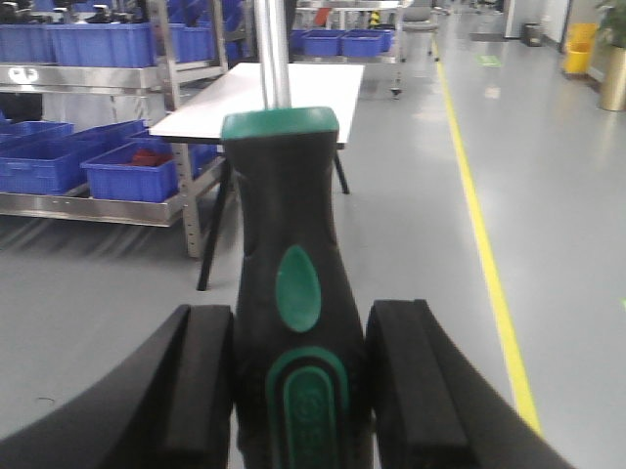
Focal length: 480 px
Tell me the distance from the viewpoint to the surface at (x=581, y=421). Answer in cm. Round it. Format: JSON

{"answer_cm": 140}

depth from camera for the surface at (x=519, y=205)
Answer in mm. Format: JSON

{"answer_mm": 2570}

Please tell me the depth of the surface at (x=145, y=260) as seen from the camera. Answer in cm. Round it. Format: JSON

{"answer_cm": 215}

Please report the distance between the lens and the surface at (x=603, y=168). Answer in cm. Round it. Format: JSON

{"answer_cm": 299}

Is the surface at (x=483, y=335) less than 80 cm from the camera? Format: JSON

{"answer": false}

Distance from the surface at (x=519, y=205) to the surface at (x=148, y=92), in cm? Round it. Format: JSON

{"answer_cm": 193}

